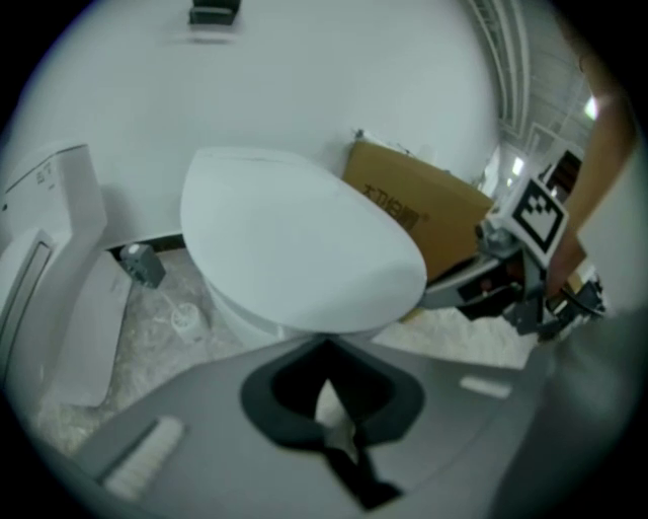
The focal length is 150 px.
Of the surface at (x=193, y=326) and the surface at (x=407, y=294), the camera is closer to the surface at (x=407, y=294).
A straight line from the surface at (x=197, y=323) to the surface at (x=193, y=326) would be 1.8 cm long.
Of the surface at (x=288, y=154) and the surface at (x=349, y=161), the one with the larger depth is the surface at (x=349, y=161).
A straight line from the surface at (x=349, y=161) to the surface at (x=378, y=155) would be 20.0 cm long.
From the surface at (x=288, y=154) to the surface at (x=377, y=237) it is 52.2 cm.
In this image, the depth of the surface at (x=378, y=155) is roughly 61.8 cm.
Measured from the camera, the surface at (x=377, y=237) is 22.0 cm away.
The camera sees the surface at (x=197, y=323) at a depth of 38.4 cm.
